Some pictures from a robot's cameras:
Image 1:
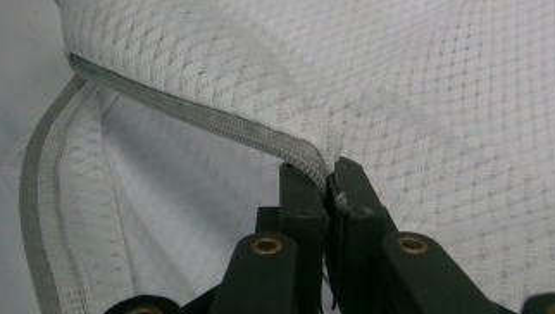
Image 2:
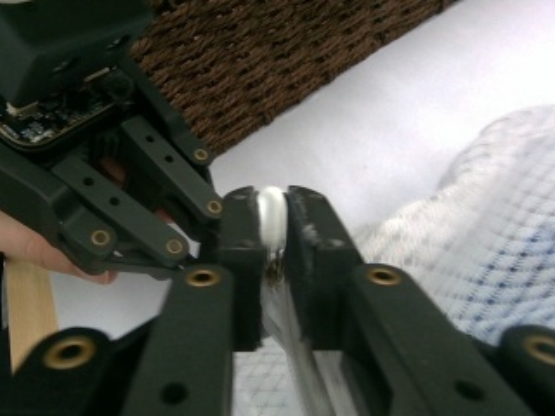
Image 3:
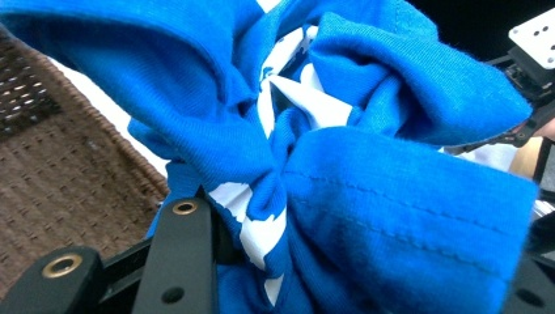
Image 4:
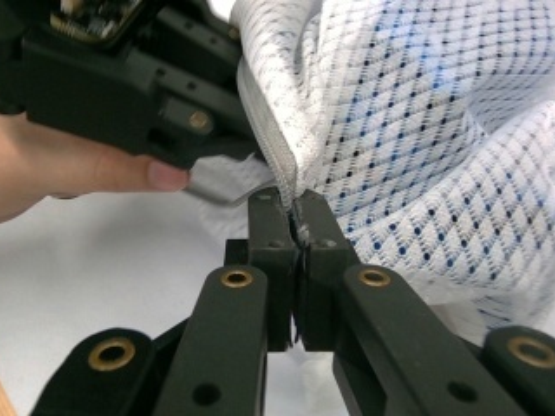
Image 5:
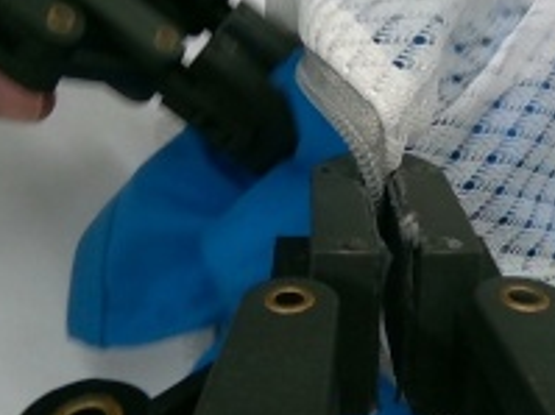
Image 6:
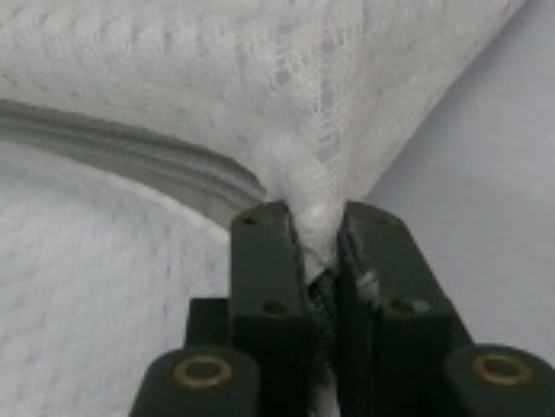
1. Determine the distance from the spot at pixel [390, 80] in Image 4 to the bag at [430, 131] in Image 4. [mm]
25 millimeters
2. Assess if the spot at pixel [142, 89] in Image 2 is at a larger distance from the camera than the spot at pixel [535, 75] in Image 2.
No
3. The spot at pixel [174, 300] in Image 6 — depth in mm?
124 millimeters
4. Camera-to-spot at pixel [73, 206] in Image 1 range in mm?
156 millimeters
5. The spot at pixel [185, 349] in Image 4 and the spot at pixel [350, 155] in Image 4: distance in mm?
99 millimeters
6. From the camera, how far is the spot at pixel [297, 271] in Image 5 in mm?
85 millimeters
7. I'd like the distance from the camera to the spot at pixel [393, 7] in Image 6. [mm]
114 millimeters
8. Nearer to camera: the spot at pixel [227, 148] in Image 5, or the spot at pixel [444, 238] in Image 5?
The spot at pixel [444, 238] in Image 5
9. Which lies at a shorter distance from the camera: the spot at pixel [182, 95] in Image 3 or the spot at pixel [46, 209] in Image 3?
The spot at pixel [182, 95] in Image 3
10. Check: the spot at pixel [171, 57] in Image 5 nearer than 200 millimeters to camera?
Yes
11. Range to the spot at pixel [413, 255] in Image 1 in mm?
67 millimeters
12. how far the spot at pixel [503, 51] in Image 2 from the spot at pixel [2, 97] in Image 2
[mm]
278 millimeters
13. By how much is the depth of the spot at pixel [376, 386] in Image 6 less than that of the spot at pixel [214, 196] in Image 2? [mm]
68 millimeters
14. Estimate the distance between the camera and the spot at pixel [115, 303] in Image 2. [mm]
226 millimeters
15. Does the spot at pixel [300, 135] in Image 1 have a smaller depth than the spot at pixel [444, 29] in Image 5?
Yes
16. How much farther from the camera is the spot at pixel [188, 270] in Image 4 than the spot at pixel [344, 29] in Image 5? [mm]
86 millimeters
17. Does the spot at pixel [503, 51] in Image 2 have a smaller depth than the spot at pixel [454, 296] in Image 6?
No
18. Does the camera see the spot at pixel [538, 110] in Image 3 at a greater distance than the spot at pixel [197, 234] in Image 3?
Yes
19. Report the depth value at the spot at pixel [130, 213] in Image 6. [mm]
136 millimeters
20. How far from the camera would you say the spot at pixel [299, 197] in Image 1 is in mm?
86 millimeters
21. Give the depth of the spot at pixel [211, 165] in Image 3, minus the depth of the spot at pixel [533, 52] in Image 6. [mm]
-71 millimeters
